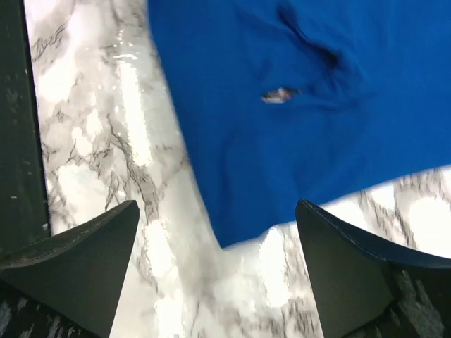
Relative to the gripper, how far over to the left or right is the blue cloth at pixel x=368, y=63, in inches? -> 5.4 in right
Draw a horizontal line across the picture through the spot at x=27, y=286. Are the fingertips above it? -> yes
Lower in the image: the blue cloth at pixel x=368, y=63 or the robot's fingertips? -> the robot's fingertips
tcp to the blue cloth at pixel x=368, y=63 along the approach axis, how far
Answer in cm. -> 15.6 cm
